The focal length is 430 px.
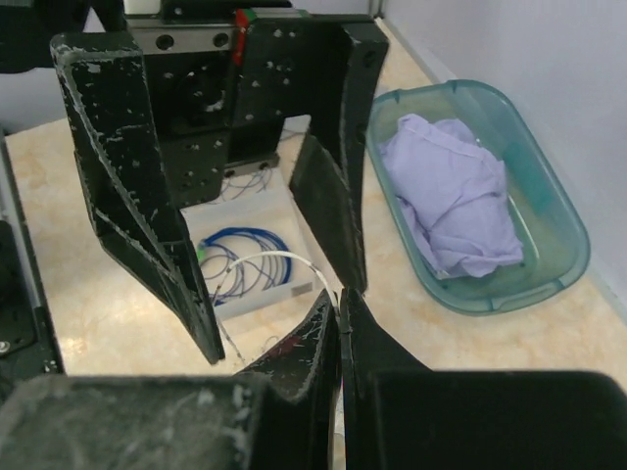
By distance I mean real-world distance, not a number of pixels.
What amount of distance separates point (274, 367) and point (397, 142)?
1.893ft

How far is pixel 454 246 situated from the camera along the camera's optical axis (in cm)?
56.4

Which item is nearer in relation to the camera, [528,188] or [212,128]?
[212,128]

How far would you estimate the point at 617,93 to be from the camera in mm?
484

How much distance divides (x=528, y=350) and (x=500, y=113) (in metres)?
0.368

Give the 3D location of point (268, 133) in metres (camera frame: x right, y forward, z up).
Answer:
(-0.022, 0.222, 0.052)

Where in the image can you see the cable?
[280, 254]

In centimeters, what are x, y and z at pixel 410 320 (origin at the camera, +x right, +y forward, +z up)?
(13.6, 57.8, -11.9)

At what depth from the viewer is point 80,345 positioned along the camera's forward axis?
1.892 feet

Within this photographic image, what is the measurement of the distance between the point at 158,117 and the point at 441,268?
1.571 ft

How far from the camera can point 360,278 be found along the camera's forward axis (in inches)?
8.02

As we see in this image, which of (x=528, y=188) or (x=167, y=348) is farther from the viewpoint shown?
(x=528, y=188)

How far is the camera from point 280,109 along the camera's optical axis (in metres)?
0.190

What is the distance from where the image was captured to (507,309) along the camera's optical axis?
0.509m

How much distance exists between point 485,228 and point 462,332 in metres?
0.147

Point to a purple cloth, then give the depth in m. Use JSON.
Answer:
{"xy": [458, 196], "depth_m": 0.560}

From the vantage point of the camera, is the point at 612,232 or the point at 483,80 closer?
the point at 612,232

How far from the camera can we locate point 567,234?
557mm

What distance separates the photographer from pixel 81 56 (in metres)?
0.123
